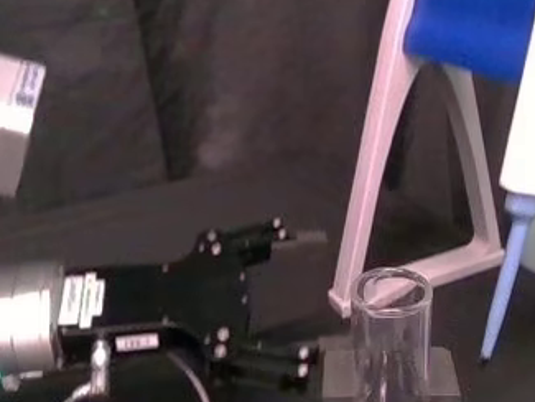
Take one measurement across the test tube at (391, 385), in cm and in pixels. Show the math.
Actual span ≈ 1.5 cm
Opposite edges: (359, 385), (427, 385)
Apparent span = 427 - 359 = 68 px
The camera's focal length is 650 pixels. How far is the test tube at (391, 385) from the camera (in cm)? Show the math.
Depth = focal length · actual span / apparent span = 650 · 1.5 / 68 = 14.3 cm
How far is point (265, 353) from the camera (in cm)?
33.1
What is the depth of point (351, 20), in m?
0.797
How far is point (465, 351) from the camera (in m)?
0.474
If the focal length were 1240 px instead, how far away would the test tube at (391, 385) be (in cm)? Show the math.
Depth = focal length · actual span / apparent span = 1240 · 1.5 / 68 = 27.4 cm
